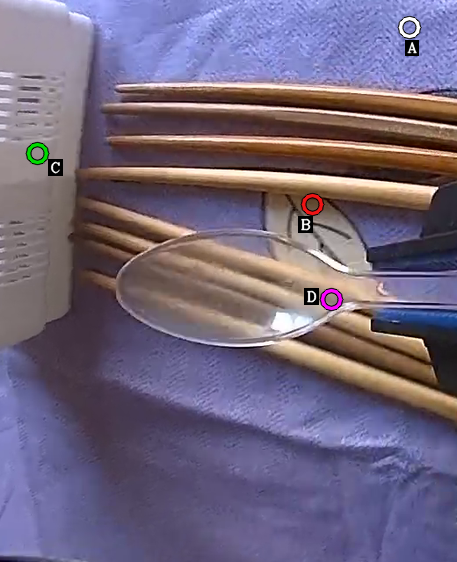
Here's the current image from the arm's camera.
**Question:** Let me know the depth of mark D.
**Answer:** about 14 cm

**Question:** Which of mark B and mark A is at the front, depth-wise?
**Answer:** mark A

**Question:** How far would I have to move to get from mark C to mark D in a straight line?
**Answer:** about 12 cm

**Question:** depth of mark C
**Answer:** about 19 cm

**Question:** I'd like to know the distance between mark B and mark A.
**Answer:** about 7 cm

